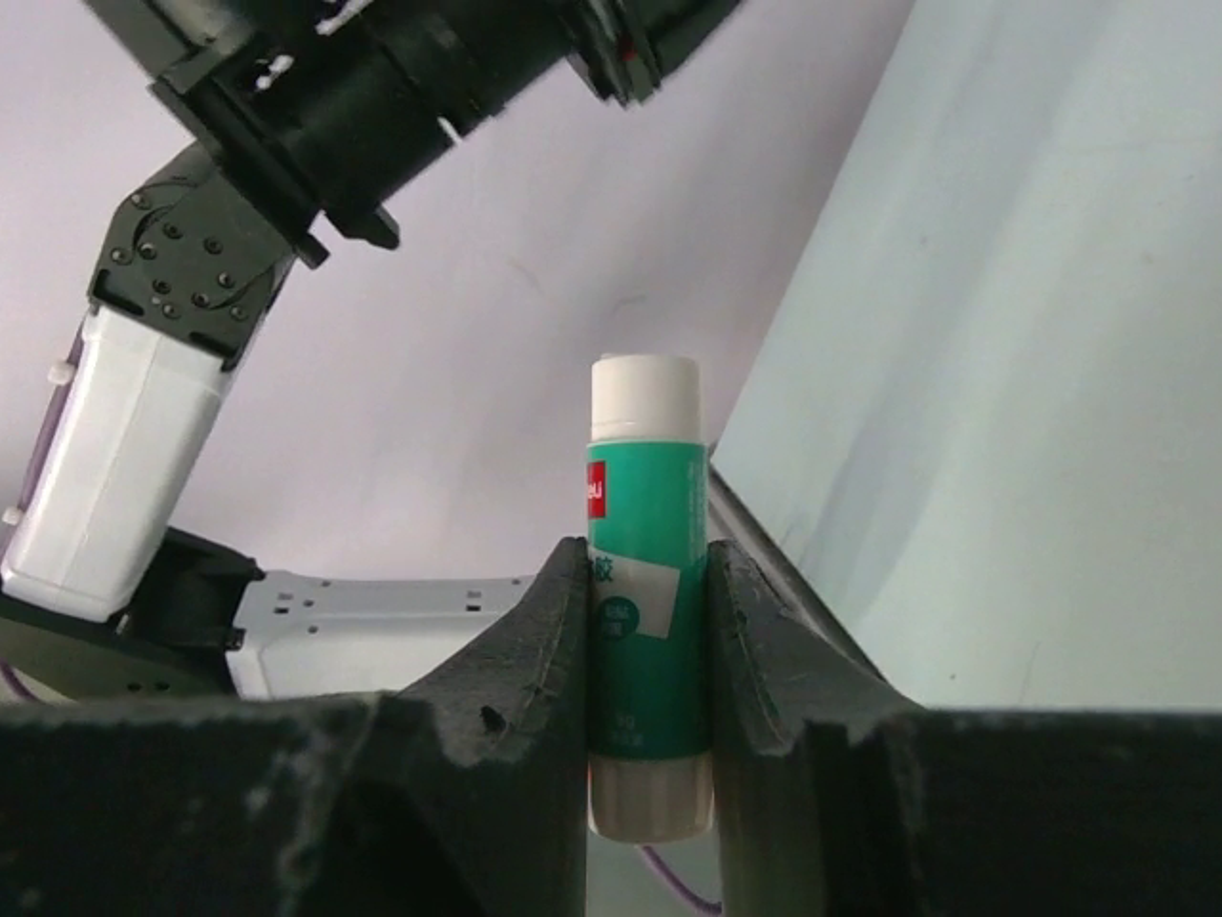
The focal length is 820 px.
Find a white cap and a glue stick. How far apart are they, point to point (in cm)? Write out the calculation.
White cap: pixel (646, 386), depth ~ 12.5 cm
Glue stick: pixel (646, 453), depth ~ 12.3 cm
Gap in the image plane ~ 1.0 cm
Depth gap = 12.5 - 12.3 = 0.2 cm
Distance = sqrt(gap in the image plane**2 + depth gap**2) = sqrt(1.0**2 + 0.2**2) = 1.0 cm
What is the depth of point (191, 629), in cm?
42.4
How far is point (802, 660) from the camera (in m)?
0.09
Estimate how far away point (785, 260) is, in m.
0.76
